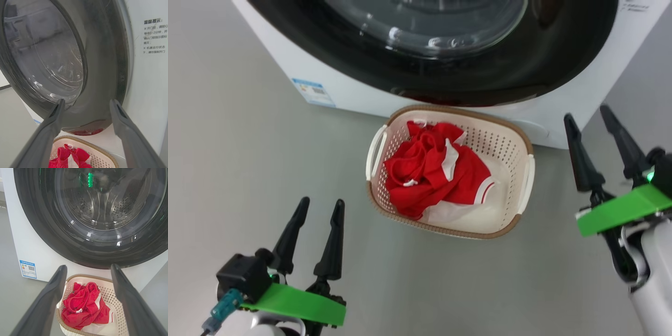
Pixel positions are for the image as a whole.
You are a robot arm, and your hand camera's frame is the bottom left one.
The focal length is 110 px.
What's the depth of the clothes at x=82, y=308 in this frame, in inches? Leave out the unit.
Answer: 15.7
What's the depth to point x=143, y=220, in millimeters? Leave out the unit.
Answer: 333
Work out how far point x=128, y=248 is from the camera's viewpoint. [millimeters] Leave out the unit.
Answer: 361
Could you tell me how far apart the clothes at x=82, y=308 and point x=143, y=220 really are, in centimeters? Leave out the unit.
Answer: 35.6
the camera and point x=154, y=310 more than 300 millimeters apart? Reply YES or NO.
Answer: YES
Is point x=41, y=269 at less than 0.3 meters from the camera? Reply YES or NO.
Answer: NO
